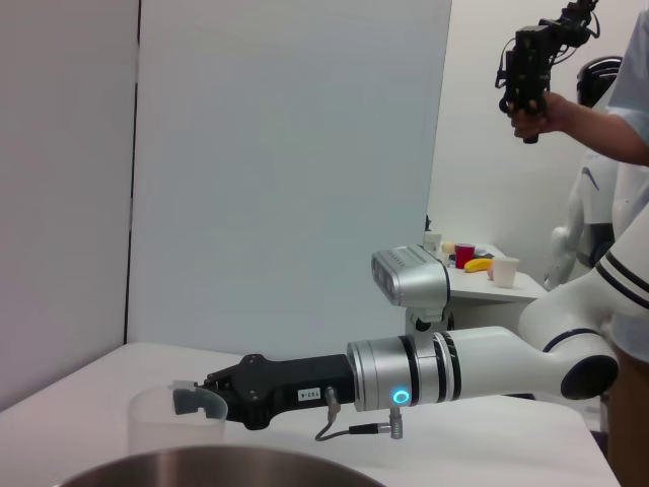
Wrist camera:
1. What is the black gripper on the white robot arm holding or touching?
A pale, see-through cup
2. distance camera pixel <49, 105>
About 662 millimetres.
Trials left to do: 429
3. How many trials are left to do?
There are 429 trials left to do.
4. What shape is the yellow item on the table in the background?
It is long and slightly curved, like a banana.
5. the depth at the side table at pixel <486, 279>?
About 1940 millimetres.
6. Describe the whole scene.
A white and silver robot arm with a black gripper reaches across a white table, with a rounded metallic object in the near foreground. Plain pale panels stand behind it, and a smaller table in the background has several items on it. On the right, a partly visible person holds up a black device.
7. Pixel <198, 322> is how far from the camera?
About 870 millimetres.
